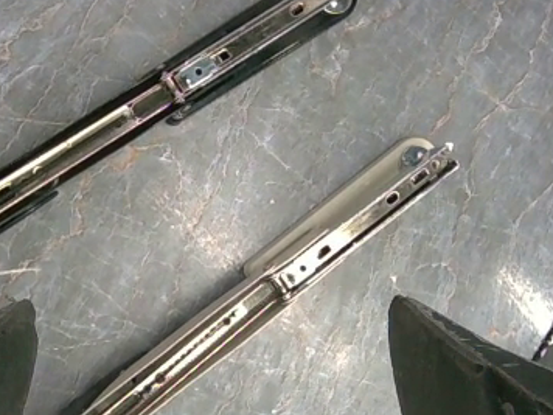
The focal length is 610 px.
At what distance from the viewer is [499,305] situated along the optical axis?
43.1 centimetres

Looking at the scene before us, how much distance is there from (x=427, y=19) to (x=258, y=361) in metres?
0.25

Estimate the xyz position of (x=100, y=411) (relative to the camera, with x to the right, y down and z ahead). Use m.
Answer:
(-0.086, 0.099, 0.286)

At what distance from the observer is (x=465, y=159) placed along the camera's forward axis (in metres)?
0.43

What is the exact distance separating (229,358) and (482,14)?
294 mm

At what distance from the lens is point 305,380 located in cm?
36.4

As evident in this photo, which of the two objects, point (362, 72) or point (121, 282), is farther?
point (362, 72)

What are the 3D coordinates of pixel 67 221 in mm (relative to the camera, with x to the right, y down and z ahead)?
(-110, 7, 313)

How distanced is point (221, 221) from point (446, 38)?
0.675 ft

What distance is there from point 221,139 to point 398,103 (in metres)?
0.13

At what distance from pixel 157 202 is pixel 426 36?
8.53 inches

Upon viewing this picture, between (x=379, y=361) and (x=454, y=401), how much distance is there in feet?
0.94

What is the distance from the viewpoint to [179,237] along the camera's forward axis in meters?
0.34

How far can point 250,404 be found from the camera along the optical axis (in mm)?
348

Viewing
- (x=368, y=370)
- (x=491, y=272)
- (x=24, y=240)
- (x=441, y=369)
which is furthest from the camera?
(x=491, y=272)

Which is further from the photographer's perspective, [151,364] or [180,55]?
[180,55]

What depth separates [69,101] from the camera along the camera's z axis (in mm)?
318

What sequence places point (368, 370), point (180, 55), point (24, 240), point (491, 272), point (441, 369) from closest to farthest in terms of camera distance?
point (441, 369) → point (24, 240) → point (180, 55) → point (368, 370) → point (491, 272)

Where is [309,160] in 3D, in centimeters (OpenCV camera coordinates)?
(1.9, -2.8, 37.7)

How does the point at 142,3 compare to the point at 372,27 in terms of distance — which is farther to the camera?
the point at 372,27

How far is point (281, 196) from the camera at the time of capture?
0.37 metres

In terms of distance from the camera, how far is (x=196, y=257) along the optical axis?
1.120ft

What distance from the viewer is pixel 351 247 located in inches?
13.78
